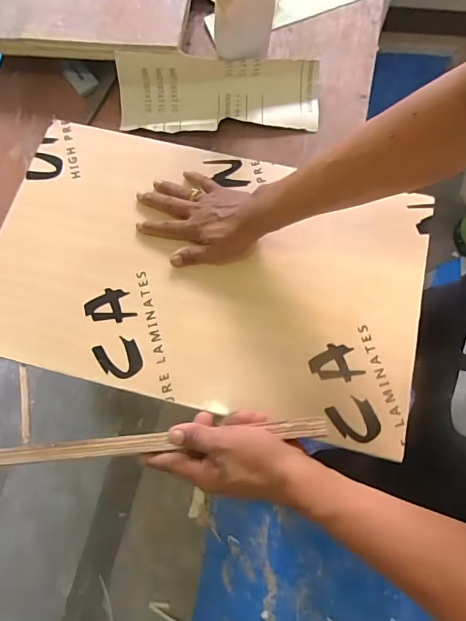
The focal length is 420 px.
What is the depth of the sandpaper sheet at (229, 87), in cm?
65.3
